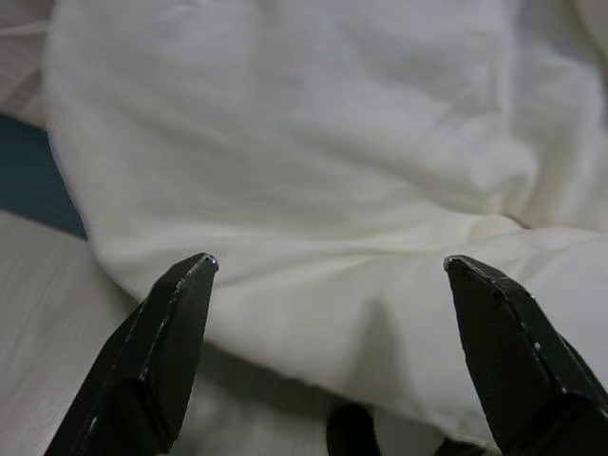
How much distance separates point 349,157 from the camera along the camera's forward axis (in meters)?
0.169

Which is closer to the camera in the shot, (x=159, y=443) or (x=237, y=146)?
(x=159, y=443)

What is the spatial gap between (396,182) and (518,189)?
0.213 feet

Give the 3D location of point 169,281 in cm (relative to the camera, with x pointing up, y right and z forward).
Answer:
(-1.2, -3.0, 8.3)

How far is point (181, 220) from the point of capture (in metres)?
0.186

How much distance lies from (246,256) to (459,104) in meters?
0.121

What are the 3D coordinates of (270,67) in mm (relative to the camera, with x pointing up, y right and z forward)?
(62, -15, 151)

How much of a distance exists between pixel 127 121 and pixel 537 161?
193mm

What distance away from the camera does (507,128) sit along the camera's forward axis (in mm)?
183

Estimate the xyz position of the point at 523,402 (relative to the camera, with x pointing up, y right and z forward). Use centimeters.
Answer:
(-3.3, 4.1, 7.2)

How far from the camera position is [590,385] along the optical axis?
6.4cm

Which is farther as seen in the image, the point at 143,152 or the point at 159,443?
the point at 143,152

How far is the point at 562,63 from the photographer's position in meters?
0.168

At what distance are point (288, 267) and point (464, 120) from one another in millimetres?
108

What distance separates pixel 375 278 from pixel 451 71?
3.85 inches

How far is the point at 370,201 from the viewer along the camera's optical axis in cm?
18.3

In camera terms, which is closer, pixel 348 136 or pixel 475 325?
pixel 475 325

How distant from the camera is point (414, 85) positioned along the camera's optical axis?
0.527 feet

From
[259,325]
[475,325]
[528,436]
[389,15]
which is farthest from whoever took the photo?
[259,325]

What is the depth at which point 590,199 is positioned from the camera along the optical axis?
0.182m

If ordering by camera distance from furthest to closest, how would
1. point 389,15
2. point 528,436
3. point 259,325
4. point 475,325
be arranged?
point 259,325 > point 389,15 > point 475,325 > point 528,436

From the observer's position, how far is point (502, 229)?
0.195 meters

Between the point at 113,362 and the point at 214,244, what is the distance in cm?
12.5
